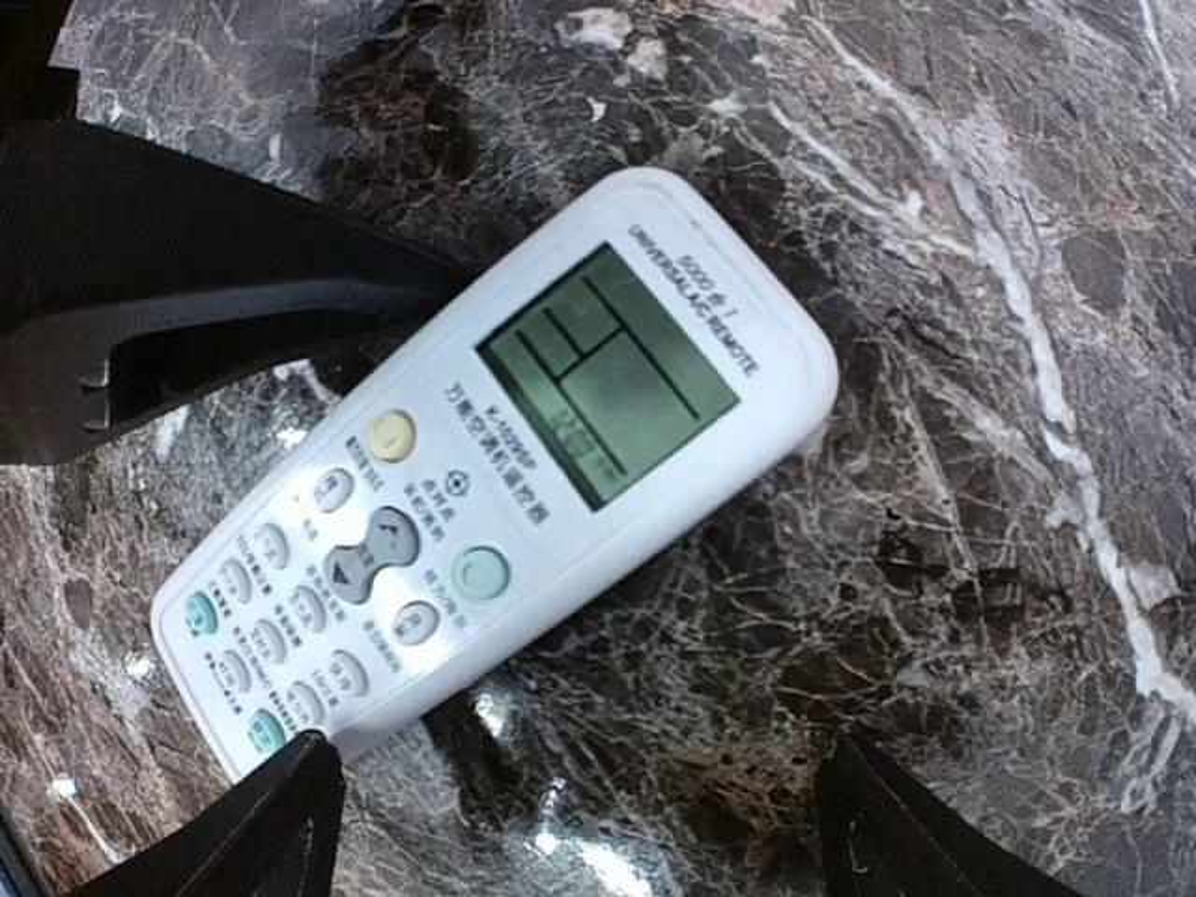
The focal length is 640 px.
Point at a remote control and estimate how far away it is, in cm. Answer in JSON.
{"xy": [628, 369], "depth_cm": 8.8}
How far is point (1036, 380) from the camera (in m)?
0.092
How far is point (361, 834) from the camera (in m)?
0.116
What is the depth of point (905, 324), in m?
0.099
